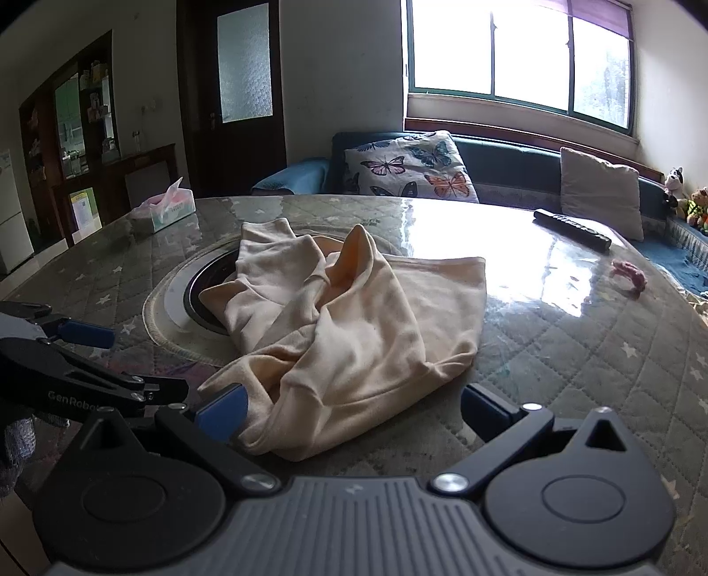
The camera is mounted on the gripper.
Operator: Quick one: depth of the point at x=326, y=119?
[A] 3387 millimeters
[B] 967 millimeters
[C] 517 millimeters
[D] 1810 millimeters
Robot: [D] 1810 millimeters
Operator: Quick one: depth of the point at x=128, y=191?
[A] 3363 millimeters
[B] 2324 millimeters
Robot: [B] 2324 millimeters
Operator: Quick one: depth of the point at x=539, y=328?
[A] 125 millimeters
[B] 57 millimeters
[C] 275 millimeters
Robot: [C] 275 millimeters
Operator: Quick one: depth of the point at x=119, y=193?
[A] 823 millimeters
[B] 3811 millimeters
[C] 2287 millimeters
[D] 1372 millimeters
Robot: [C] 2287 millimeters
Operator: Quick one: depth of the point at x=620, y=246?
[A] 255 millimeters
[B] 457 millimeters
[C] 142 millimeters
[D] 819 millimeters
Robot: [B] 457 millimeters
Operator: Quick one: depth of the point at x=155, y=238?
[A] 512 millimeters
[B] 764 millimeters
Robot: [A] 512 millimeters
